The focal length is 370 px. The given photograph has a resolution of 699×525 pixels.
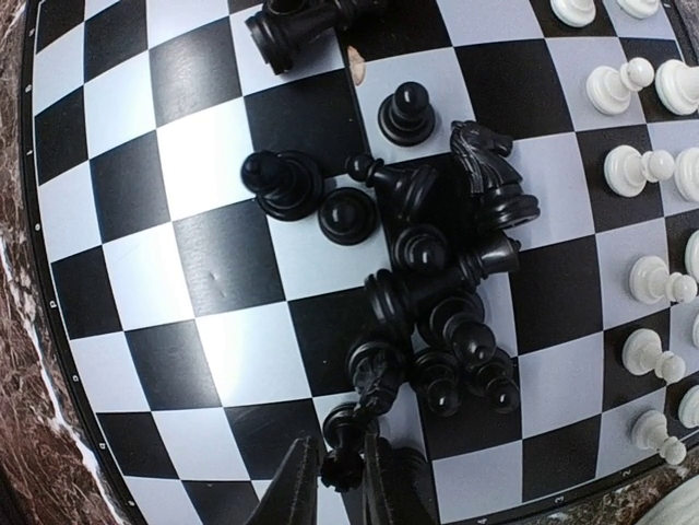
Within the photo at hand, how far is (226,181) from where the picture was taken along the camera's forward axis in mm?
106

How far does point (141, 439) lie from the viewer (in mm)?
122

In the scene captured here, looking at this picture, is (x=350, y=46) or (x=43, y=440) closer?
(x=350, y=46)

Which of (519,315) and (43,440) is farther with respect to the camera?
(43,440)

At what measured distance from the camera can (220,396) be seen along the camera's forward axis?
0.115 metres

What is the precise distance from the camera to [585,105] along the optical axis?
9.2cm

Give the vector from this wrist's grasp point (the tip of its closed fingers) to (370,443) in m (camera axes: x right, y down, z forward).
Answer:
(0.007, -0.009, -0.011)

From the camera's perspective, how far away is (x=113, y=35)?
0.346ft

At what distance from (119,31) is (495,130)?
0.136 meters

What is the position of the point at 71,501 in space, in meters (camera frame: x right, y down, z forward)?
(-0.164, 0.145, 0.156)

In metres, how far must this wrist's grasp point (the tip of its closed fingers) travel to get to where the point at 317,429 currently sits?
0.020

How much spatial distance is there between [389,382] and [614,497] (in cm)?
14.9

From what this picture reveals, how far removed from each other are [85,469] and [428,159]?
0.723 ft

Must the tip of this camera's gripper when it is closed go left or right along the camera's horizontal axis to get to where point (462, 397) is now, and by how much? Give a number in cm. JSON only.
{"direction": "right", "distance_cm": 3.8}

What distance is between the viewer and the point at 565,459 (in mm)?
105

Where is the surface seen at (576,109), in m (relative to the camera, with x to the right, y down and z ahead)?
(0.072, -0.047, 0.092)

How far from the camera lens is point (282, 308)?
0.357ft

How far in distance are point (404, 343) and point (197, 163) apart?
0.269 feet

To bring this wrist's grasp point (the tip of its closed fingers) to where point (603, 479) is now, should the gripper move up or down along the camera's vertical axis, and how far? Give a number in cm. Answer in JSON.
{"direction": "down", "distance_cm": 3.3}

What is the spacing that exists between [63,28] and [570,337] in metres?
0.226

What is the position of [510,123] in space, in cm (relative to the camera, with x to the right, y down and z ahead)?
(4.9, -4.0, 9.6)

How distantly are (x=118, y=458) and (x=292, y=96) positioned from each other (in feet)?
0.509

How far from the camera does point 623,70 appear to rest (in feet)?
0.242

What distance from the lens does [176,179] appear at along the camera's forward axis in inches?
4.26

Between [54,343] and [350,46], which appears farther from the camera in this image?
[54,343]

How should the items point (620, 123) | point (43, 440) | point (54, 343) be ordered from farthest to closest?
point (43, 440) > point (54, 343) > point (620, 123)

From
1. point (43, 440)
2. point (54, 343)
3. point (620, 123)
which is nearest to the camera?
point (620, 123)
